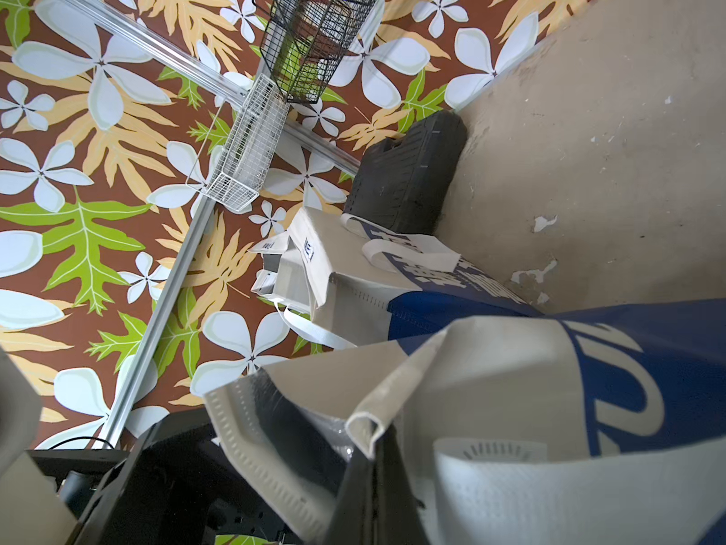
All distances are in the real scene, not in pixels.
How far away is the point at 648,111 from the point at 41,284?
97.9 centimetres

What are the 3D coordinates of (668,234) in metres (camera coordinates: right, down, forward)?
(0.291, -0.034, 0.283)

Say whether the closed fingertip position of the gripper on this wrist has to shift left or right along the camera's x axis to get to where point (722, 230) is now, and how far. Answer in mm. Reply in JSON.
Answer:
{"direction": "right", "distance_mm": 304}

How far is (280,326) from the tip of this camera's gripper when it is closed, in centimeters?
75.5

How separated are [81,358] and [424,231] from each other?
0.700 m

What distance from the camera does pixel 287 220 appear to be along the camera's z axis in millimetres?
868

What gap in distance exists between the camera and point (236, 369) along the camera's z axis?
745 millimetres

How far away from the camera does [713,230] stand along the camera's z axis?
10.10 inches

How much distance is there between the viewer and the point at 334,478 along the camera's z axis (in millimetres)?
109

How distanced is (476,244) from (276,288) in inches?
12.54

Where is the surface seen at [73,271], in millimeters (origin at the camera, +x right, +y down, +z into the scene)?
(-570, -2, 617)

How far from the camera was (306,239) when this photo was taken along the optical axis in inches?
12.75

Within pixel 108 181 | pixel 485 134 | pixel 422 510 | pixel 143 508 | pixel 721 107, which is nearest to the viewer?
pixel 422 510

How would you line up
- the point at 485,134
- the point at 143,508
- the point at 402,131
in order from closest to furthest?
1. the point at 143,508
2. the point at 485,134
3. the point at 402,131

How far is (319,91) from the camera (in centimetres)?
75.4

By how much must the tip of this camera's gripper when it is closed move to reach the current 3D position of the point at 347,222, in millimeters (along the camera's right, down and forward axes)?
(-20, -105, 262)

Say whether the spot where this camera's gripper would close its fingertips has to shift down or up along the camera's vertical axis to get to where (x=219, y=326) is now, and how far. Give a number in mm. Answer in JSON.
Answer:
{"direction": "down", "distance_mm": 70}

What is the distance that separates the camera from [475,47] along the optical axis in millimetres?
585

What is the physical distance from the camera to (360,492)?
0.224 feet

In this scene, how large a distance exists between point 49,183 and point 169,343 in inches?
14.57

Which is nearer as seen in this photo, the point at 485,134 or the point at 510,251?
the point at 510,251

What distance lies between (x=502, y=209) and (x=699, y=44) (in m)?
0.247

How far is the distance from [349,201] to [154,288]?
504 millimetres

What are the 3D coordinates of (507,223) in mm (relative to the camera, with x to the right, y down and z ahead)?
(218, -69, 453)

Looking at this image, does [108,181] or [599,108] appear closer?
[599,108]

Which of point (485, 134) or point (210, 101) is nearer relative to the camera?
point (485, 134)

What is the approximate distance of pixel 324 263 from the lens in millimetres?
265
